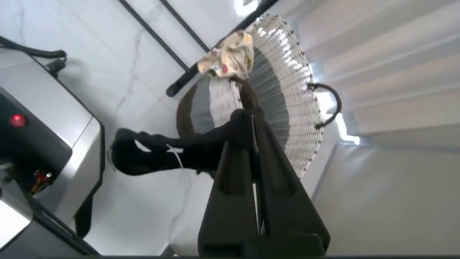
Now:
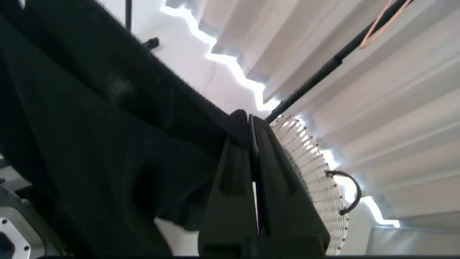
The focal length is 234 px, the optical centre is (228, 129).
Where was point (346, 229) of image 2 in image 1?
[319, 143]
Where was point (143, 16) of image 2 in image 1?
out of view
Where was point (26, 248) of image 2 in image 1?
out of view
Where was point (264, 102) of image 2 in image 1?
[244, 4]
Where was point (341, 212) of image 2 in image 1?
[316, 126]
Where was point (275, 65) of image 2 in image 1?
out of view
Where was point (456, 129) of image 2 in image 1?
[446, 48]
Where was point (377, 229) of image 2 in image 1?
[340, 145]
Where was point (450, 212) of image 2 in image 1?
[408, 131]
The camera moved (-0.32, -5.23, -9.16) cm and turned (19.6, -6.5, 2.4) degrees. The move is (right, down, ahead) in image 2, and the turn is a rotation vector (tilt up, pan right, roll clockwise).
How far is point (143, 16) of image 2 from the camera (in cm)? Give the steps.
Same point in image 1: out of view, so can't triangulate
Depth by eye ≈ 131.8 cm
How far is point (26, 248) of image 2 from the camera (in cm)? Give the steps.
Same point in image 1: out of view, so can't triangulate
Depth by eye ≈ 39.5 cm
